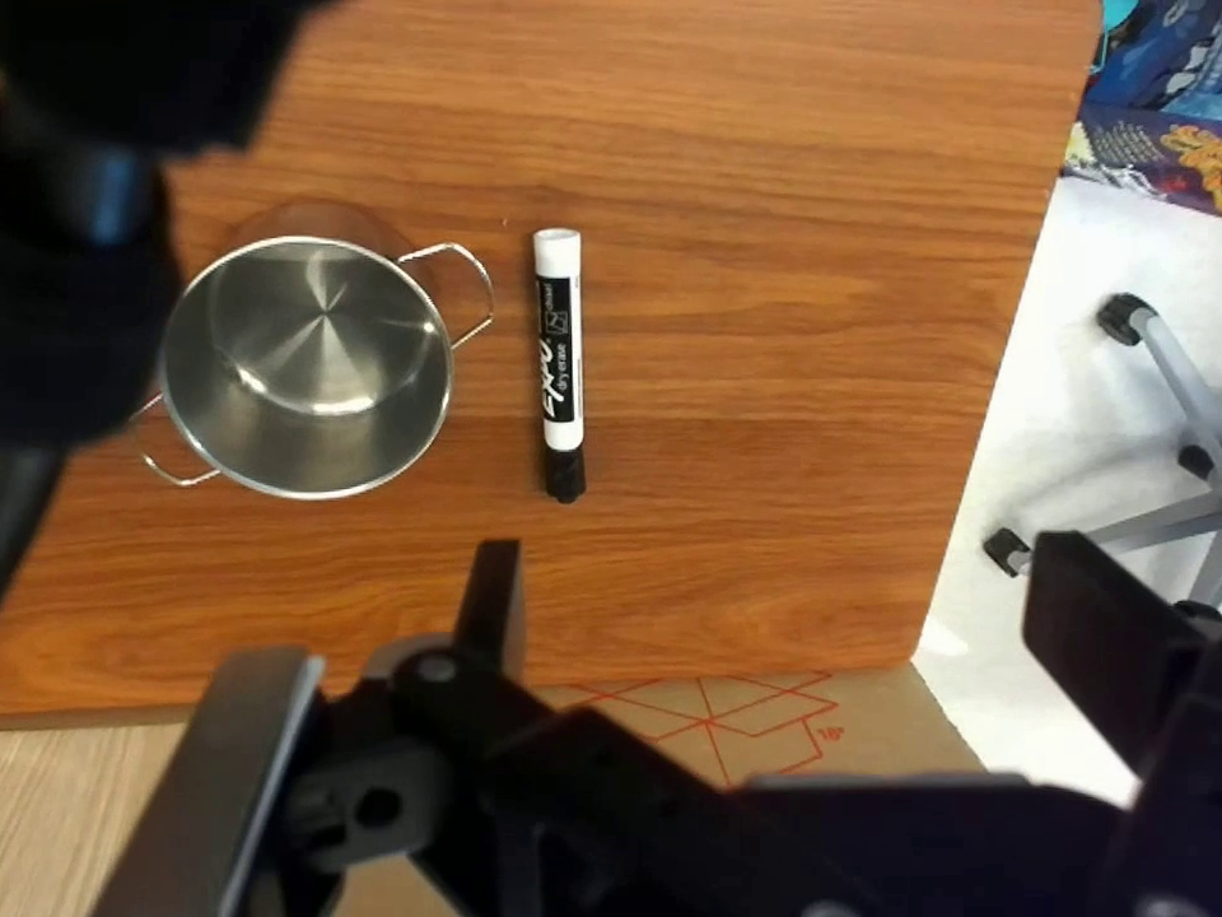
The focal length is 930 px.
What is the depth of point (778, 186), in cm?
37.9
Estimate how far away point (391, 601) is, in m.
0.438
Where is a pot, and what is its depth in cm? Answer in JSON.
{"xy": [311, 382], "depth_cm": 38.0}
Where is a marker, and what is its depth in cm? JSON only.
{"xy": [561, 363], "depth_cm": 37.8}
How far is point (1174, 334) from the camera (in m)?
1.383
